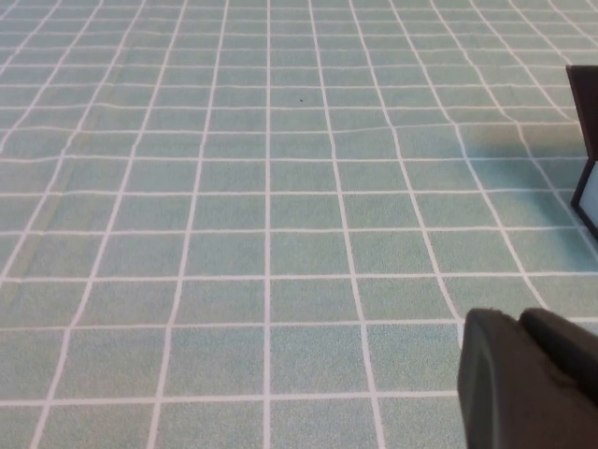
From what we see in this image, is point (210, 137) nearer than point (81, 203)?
No

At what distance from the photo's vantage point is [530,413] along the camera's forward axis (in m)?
0.075

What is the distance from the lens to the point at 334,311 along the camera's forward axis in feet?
0.975

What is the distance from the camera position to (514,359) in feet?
0.294

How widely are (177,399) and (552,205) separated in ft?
0.864

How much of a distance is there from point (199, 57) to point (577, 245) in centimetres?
38.1

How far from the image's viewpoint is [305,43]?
57.8 centimetres

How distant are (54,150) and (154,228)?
12.8 cm

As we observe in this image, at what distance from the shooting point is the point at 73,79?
512 millimetres

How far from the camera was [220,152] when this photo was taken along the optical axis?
41.9 cm

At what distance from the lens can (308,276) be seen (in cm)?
31.7

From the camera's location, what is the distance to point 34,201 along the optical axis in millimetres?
371

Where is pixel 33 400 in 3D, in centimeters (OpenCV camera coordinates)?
(-11.8, 7.6, 25.6)

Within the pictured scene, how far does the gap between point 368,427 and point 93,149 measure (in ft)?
0.955

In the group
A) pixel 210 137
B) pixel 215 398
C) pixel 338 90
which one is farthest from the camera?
pixel 338 90

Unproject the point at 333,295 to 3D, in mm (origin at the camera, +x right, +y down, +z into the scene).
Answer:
(21, 34, 306)

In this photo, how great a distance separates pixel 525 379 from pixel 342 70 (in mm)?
477

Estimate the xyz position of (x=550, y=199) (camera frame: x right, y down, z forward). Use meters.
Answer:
(0.167, -0.021, 0.372)

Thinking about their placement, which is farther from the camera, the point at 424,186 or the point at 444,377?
the point at 424,186

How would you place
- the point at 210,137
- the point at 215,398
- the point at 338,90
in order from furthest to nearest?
1. the point at 338,90
2. the point at 210,137
3. the point at 215,398

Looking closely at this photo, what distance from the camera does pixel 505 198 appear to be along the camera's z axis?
37.3 cm

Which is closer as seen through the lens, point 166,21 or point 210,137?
point 210,137

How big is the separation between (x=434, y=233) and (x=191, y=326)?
0.157m
